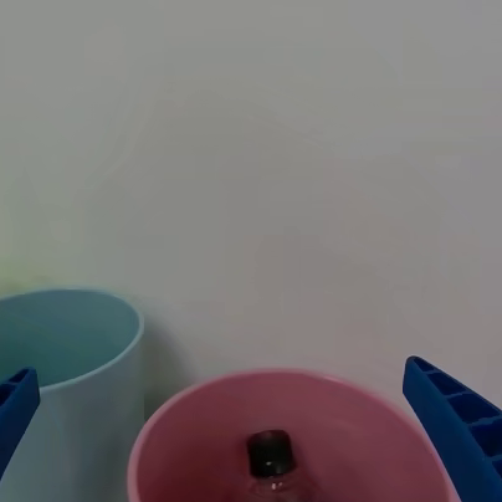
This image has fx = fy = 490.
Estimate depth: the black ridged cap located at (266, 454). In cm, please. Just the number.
32.6
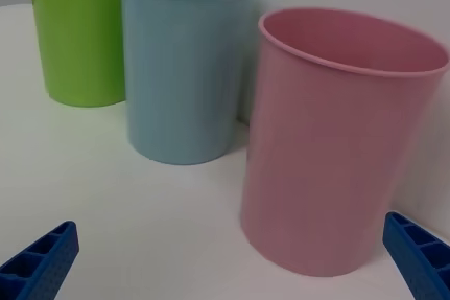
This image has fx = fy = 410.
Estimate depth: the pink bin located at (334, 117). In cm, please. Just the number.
31.5
